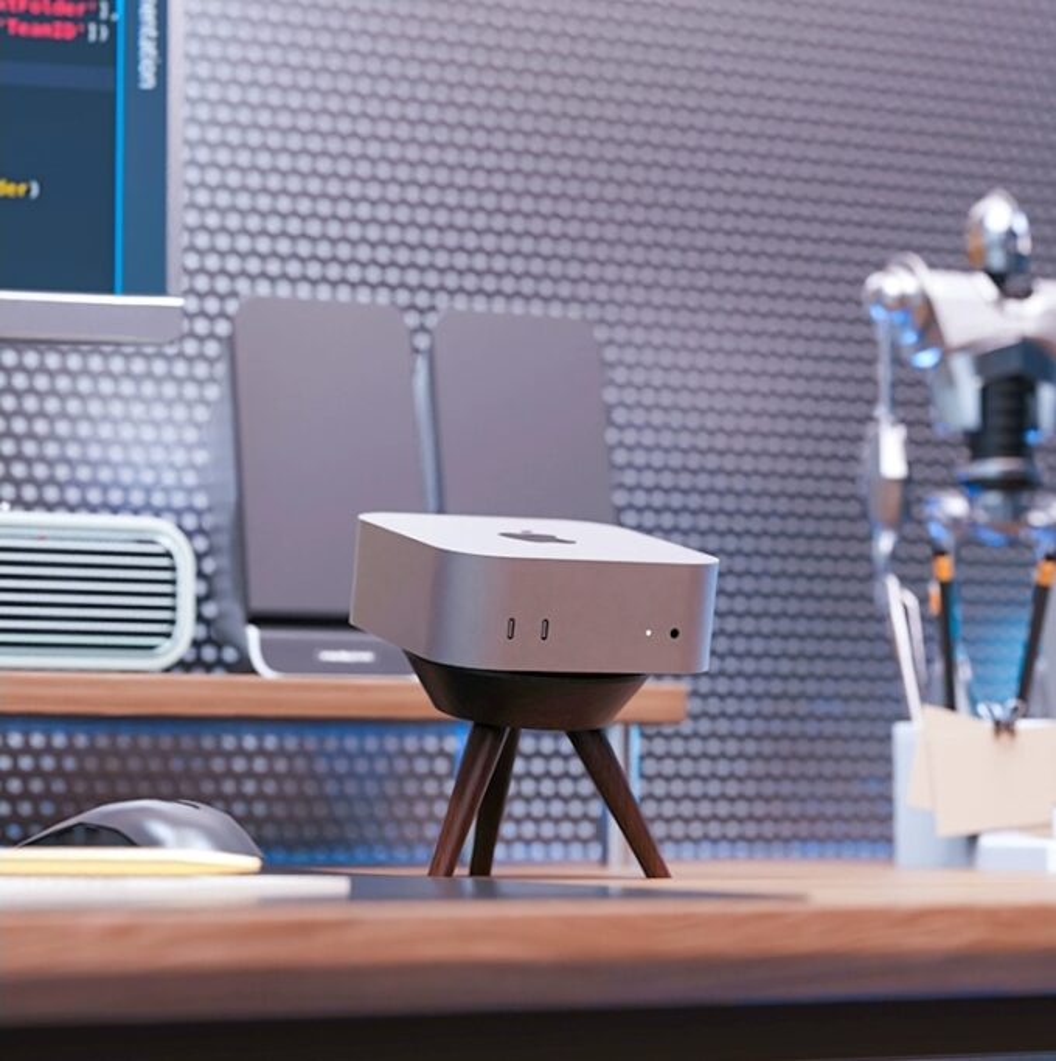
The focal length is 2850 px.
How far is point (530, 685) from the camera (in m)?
1.20
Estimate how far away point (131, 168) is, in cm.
137.4
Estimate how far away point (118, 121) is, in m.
1.39
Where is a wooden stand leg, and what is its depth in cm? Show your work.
Location: (466, 796)
Opposite edges: (438, 875), (491, 726)
Size in the image = sqrt((491 - 438)^2 + (875 - 726)^2) = 158 px
Real size: about 6.9 cm
Distance from the camera = focal length * real size / size in the image = 2850 * 6.9 / 158 = 124.5 cm
